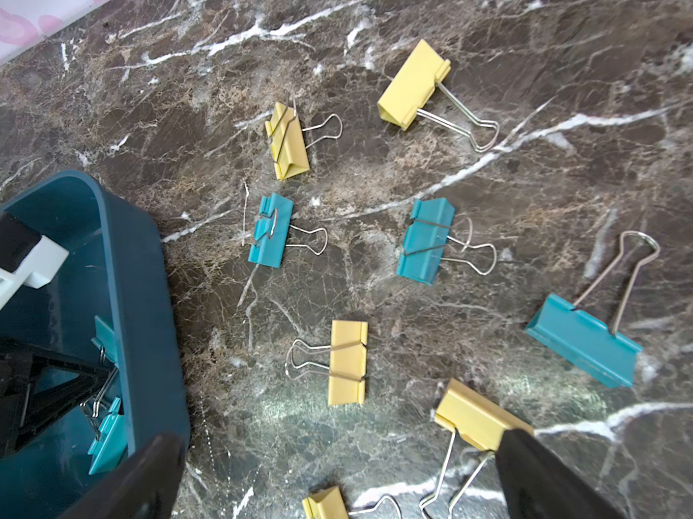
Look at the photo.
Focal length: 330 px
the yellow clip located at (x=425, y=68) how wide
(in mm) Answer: approximately 27 millimetres
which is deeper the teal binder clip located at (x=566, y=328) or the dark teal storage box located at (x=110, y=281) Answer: the dark teal storage box
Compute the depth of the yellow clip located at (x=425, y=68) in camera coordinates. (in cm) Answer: approximately 23.2 centimetres
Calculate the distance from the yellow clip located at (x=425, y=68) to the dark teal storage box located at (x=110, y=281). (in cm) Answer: approximately 25.4 centimetres
